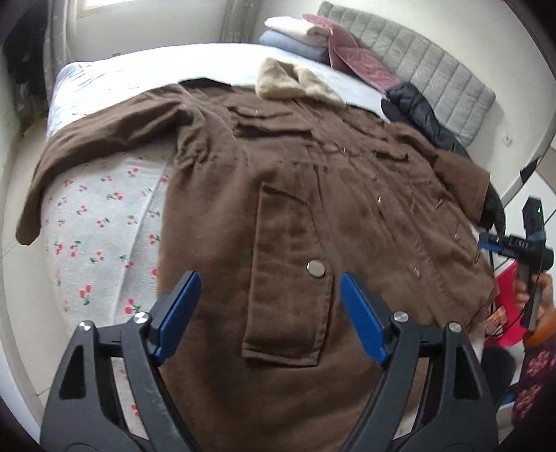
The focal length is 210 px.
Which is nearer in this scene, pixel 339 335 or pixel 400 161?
pixel 339 335

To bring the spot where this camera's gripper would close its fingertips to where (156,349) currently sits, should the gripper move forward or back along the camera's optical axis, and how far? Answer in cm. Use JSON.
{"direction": "back", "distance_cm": 7.2}

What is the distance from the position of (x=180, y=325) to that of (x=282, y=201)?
0.16m

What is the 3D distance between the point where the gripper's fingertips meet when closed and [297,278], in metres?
0.04

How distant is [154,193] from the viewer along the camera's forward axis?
0.639ft

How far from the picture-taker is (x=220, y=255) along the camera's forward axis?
0.529 ft

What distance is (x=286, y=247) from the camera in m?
0.19

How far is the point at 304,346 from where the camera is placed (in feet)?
0.44

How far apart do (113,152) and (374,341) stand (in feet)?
1.04

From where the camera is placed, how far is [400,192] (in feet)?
1.07

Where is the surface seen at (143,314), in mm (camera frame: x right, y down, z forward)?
(-51, 35, 69)

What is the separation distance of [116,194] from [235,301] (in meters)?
0.17

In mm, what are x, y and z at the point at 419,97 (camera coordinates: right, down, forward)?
(552, -483, 561)

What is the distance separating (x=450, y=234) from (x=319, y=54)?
1.55 metres

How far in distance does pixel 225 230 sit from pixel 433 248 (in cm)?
29.3

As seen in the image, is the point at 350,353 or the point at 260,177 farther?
the point at 260,177

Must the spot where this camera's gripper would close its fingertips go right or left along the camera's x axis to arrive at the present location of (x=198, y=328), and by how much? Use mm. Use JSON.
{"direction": "left", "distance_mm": 49}

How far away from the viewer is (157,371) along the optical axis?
4.9cm

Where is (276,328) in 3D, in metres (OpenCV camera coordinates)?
(0.003, 0.070, 0.137)

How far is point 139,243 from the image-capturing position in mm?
162

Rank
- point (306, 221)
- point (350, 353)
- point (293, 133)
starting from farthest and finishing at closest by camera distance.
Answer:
point (293, 133)
point (306, 221)
point (350, 353)

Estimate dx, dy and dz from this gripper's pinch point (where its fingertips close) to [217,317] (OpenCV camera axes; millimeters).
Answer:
(-37, 28, 5)

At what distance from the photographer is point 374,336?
69 millimetres

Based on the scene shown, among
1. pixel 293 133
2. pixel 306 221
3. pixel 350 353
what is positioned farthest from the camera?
pixel 293 133

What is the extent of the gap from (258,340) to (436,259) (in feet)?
0.91

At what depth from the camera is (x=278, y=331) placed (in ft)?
0.45

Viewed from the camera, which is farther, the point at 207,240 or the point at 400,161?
the point at 400,161
